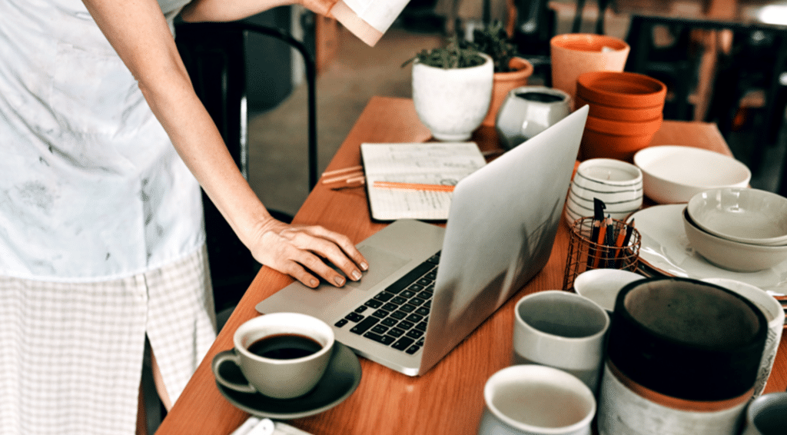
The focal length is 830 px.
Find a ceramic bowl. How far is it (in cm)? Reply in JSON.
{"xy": [687, 171], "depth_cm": 136.5}
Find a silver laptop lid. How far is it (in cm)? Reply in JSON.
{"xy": [499, 231], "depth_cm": 88.8}
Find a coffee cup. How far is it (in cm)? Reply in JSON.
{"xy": [277, 355], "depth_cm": 84.7}
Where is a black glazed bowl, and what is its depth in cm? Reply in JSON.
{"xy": [687, 338], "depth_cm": 75.6}
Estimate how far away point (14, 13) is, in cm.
119.8
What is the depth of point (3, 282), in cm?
131.6
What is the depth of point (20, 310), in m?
1.327
